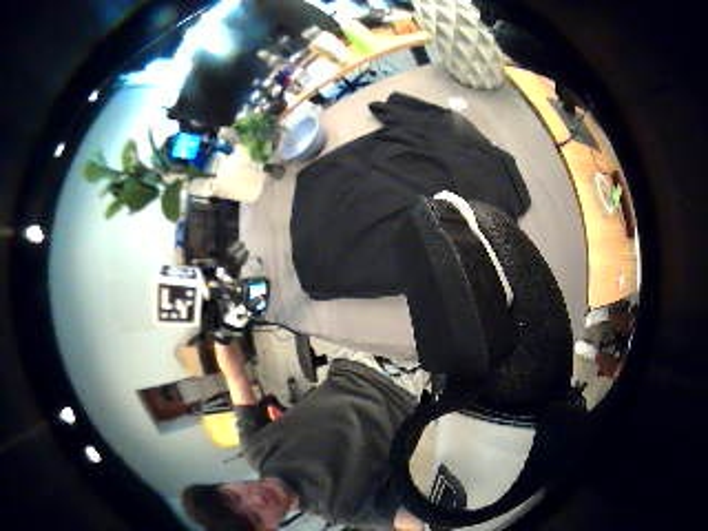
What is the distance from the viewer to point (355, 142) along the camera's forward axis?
354 millimetres

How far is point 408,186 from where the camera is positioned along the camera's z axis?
291 millimetres

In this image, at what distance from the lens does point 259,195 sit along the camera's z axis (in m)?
0.664

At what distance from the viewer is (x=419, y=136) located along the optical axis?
0.255 m

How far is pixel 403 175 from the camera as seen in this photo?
294mm
